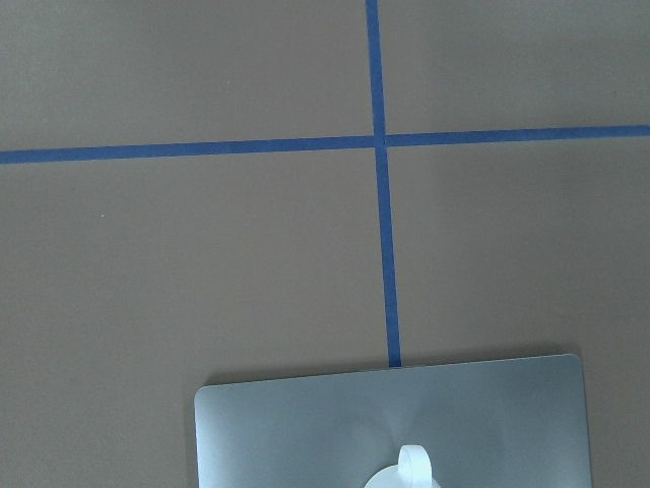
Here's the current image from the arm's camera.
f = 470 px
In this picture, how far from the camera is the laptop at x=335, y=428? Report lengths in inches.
14.3
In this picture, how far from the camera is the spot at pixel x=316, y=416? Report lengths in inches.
14.3
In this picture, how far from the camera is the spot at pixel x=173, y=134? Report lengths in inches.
14.9
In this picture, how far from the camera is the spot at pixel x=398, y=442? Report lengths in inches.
14.5
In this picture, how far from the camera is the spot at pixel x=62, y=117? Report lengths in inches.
14.7
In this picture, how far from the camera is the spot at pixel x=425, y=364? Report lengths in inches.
15.1
